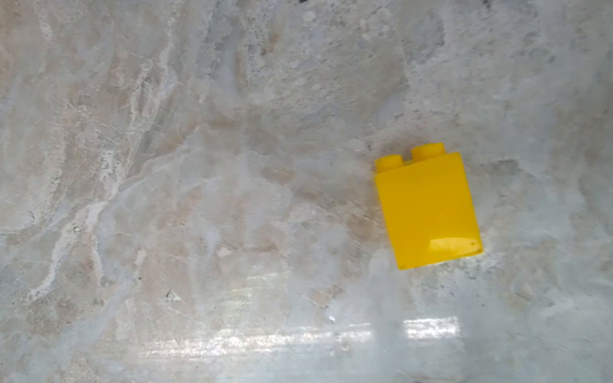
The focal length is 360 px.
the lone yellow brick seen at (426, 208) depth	15.3 centimeters
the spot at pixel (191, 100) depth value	18.9 centimeters
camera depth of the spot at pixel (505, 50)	17.5 centimeters
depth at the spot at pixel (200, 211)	19.5 centimeters
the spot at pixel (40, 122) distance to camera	19.9 centimeters
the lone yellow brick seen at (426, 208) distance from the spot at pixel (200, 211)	11.4 centimeters
